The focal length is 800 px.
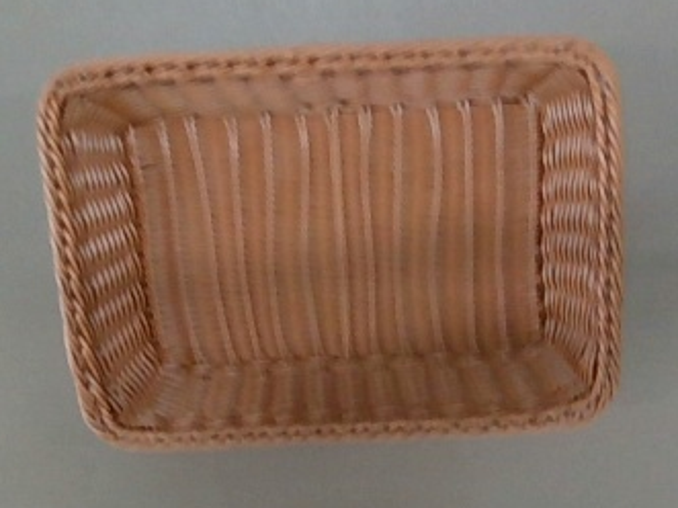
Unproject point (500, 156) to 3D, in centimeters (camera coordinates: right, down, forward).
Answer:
(10.8, -6.5, 52.5)

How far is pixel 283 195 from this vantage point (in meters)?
0.533

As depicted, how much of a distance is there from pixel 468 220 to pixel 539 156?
0.209 ft

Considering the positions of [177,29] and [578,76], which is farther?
[177,29]

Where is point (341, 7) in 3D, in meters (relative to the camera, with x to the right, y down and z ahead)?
(0.002, -0.160, 0.512)

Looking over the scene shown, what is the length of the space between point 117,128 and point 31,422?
0.226m

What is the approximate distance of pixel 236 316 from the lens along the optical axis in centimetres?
55.1

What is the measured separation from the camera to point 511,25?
51.2cm

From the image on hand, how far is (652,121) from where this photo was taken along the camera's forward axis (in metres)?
0.522

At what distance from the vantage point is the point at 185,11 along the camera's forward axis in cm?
51.5

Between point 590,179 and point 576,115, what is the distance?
41 millimetres

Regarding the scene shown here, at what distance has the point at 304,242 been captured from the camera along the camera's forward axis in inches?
21.24

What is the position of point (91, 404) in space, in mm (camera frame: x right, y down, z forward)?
(-156, 94, 504)

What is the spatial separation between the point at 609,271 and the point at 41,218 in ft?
1.230

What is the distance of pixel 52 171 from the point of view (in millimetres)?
473

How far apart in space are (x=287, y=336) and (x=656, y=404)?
0.269 m

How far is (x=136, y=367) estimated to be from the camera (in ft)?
1.759

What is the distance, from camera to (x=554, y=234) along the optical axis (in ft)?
1.733

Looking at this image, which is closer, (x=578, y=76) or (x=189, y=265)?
(x=578, y=76)

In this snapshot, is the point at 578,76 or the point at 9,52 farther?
the point at 9,52

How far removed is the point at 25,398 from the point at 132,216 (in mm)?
161
